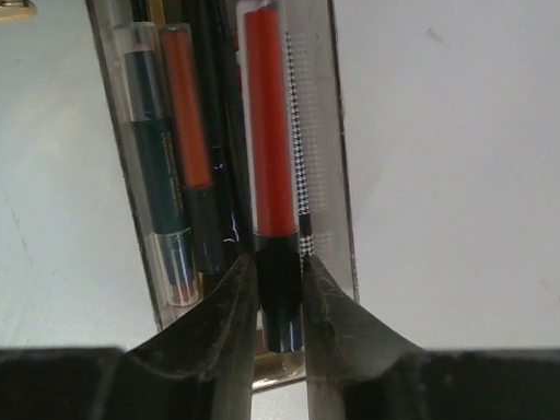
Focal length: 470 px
The scene depth at the orange-red pencil located at (185, 109) is 190 mm.
The scene depth at the spot at (548, 337) is 296 mm.
The scene depth at the dark teal pencil located at (147, 141) is 192 mm.
The scene depth at the spot at (217, 419) is 69 mm.
The scene depth at the black cap located at (279, 290) is 138 mm.
The scene depth at the spot at (165, 71) is 188 mm.
